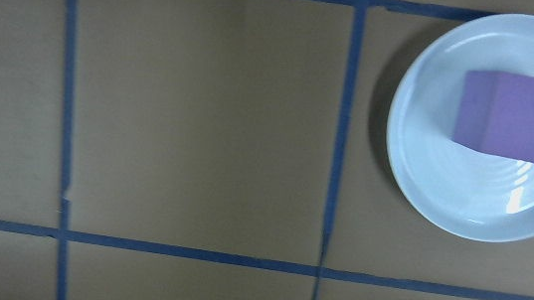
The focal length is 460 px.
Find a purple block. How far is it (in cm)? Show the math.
Location: (514, 115)
Edges: (507, 156), (523, 75)
Size in the image = √((523 - 507)² + (156 - 75)²) = 83 px
True size ≈ 5.8 cm
Depth = focal length × true size / size in the image = 460 × 5.8 / 83 = 32.1 cm
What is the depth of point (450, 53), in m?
0.38
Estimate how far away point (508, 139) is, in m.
0.33
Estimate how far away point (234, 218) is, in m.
0.42
